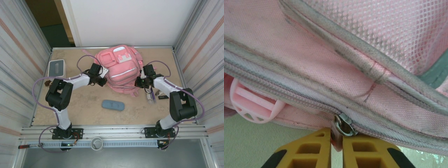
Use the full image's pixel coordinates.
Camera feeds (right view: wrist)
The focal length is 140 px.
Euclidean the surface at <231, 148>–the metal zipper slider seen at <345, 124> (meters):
0.109
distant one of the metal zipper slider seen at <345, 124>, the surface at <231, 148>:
surface at <231, 148>
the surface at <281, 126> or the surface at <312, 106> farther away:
surface at <281, 126>
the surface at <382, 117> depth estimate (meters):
0.071
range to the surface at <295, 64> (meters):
0.066
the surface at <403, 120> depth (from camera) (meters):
0.071
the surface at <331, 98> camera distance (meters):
0.070
